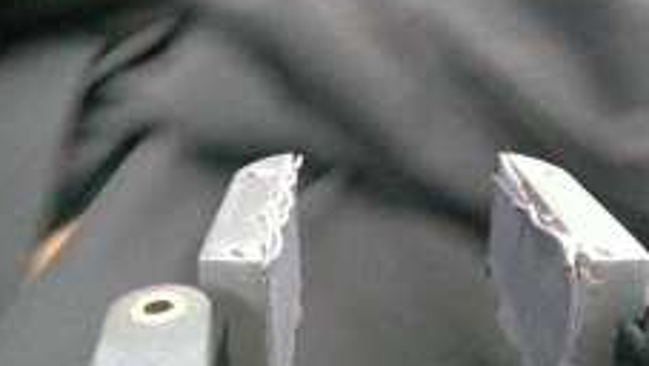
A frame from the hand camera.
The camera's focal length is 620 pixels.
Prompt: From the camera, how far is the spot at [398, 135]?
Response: Approximately 180 mm.

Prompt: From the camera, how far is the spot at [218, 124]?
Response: Approximately 182 mm.

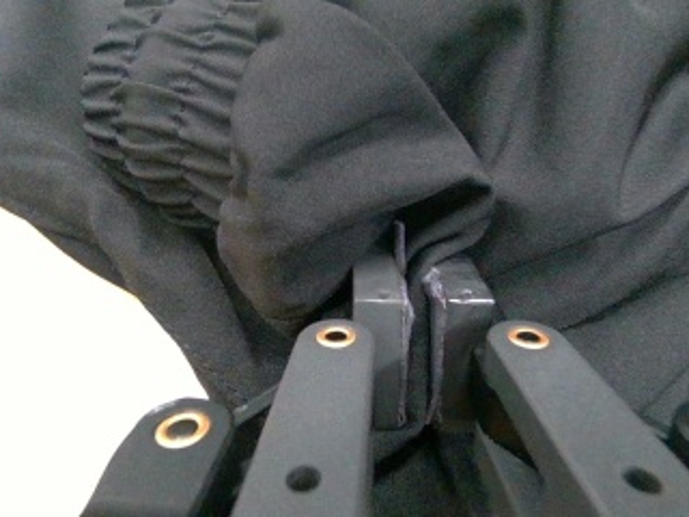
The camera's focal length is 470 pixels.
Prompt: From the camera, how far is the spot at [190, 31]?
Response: Approximately 103 mm.

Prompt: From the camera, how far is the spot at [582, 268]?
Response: Approximately 103 mm.

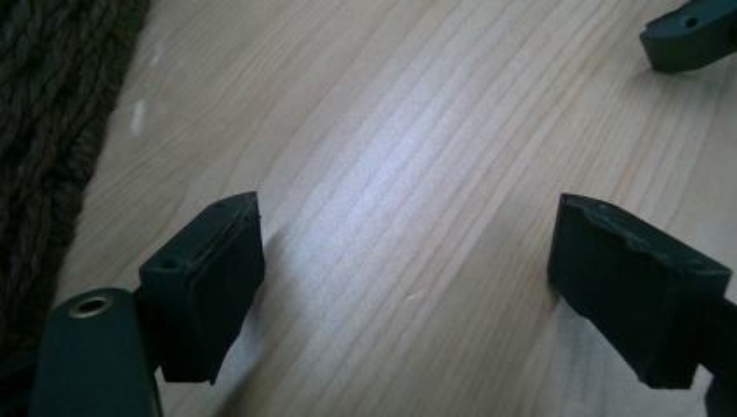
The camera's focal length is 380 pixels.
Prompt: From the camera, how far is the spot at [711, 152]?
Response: Approximately 118 mm.

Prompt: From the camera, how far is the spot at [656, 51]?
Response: Approximately 121 mm.

